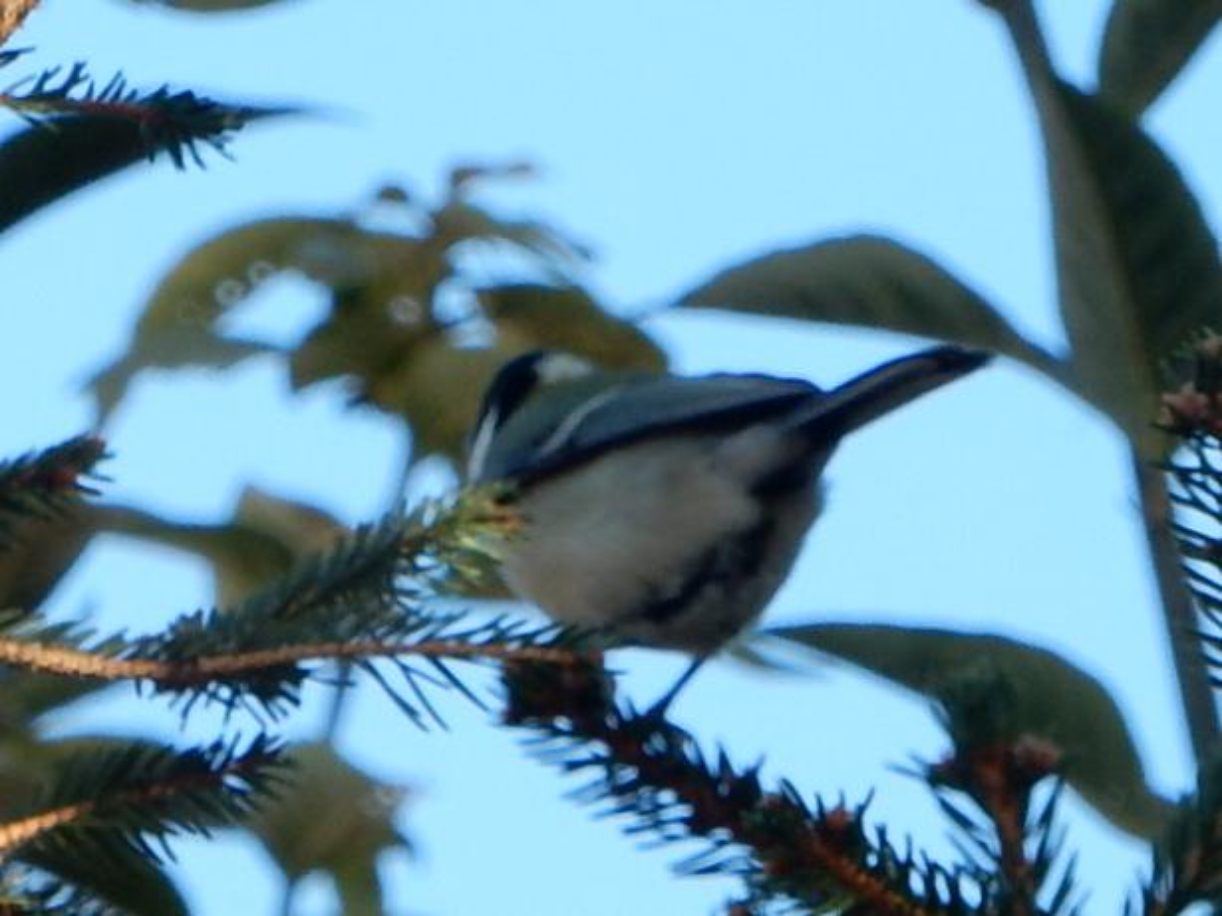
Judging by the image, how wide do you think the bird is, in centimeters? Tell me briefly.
The bird: about 5.6 cm.
